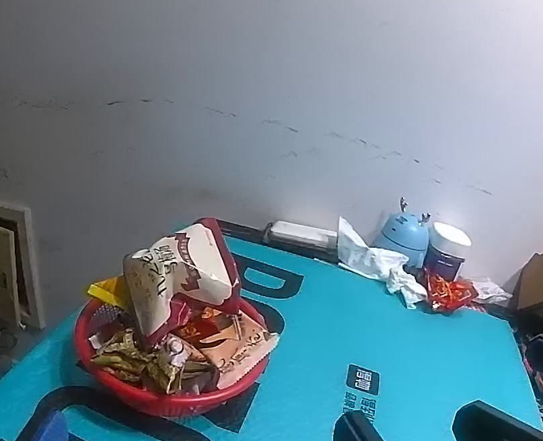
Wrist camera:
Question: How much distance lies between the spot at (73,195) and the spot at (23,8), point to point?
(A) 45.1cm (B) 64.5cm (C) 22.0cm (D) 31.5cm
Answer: (A) 45.1cm

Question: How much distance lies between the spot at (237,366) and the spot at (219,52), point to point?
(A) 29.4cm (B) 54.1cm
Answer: (B) 54.1cm

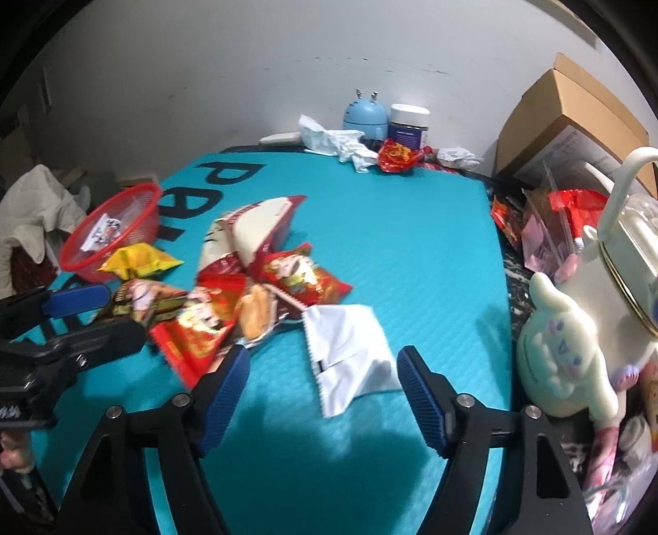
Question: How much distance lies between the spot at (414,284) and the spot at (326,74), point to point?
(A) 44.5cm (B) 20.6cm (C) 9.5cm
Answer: (A) 44.5cm

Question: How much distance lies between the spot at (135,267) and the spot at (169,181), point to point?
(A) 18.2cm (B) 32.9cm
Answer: (B) 32.9cm

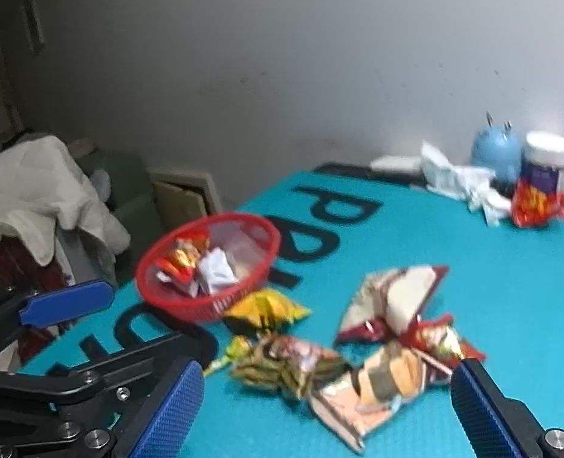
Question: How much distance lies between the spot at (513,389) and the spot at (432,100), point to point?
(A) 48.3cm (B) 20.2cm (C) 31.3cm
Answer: (A) 48.3cm

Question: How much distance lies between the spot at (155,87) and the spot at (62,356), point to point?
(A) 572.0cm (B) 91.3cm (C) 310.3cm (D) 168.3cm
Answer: (B) 91.3cm

